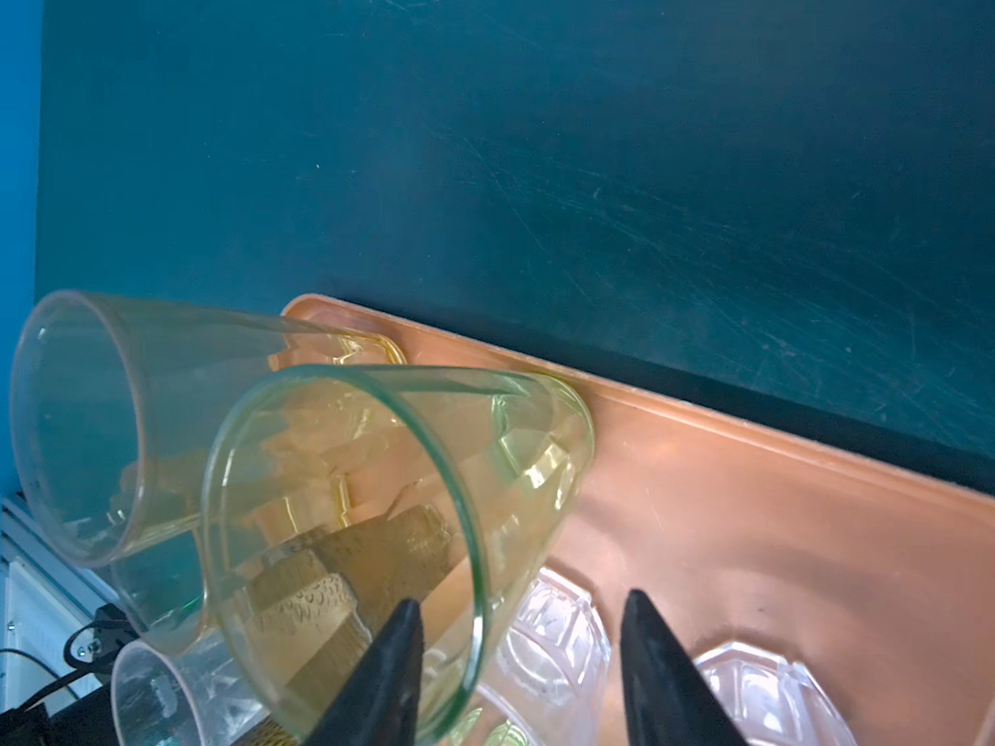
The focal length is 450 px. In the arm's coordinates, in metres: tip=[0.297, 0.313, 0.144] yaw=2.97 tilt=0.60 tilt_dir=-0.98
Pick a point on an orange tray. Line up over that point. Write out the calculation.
Orange tray: pixel (787, 544)
Going straight down, the gripper lands at: (621, 469)
Offset right in the image ≈ 0.067 m
Offset up in the image ≈ -0.023 m
Image right, in the arm's axes = (cos(yaw), sin(yaw)) = (cos(2.97), sin(2.97)) = (-0.985, 0.171)
Image up, in the arm's axes = (-sin(yaw), cos(yaw)) = (-0.171, -0.985)
Move = offset right * image right + offset up * image up = 0.067 * (-0.985, 0.171) + (-0.023) * (-0.171, -0.985) = (-0.062, 0.034) m
New position = tip + move = (0.297, 0.313) + (-0.062, 0.034) = (0.235, 0.347) m
Length of the move = sqrt((-0.062)^2 + 0.034^2) = 0.071 m
Lined up before the move (within 0.02 m)? 0.071 >= 0.02, so no
